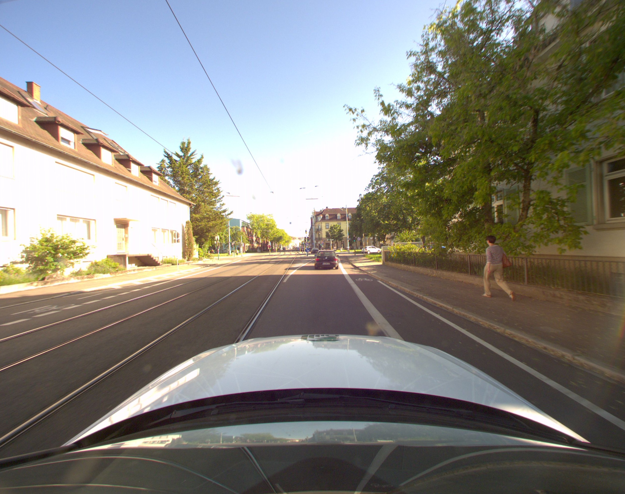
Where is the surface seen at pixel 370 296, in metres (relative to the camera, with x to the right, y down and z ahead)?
(1.66, 1.56, 7.31)

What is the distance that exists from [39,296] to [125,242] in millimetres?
10948

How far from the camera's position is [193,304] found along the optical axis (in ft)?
21.7

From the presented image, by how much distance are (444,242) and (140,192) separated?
24413 millimetres

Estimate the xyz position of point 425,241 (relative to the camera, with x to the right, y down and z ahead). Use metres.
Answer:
(5.51, -0.20, 11.85)

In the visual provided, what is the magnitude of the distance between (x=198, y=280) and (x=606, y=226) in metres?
15.2

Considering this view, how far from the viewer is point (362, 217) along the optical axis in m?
32.6

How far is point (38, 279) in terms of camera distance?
11799 mm

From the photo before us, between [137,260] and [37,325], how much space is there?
1784 centimetres

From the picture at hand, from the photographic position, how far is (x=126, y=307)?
6.57 metres

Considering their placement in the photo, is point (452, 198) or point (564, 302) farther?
point (452, 198)

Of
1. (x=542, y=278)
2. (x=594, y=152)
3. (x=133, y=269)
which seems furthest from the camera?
(x=133, y=269)

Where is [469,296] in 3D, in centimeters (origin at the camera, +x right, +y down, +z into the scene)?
(435, 143, 667)

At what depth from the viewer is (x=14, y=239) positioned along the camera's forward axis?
11753 mm

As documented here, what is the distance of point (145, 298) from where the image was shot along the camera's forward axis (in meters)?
7.90

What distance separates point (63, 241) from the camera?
41.2ft

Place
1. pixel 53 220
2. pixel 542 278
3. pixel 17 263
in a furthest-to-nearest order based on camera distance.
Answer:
pixel 53 220 > pixel 17 263 > pixel 542 278

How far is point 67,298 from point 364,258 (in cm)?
2278

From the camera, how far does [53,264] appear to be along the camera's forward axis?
12340 millimetres

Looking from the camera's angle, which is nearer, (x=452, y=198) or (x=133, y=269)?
(x=452, y=198)

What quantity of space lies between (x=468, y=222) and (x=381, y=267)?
8211 mm

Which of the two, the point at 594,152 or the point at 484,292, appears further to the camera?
the point at 484,292

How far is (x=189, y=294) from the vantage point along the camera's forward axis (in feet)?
26.7
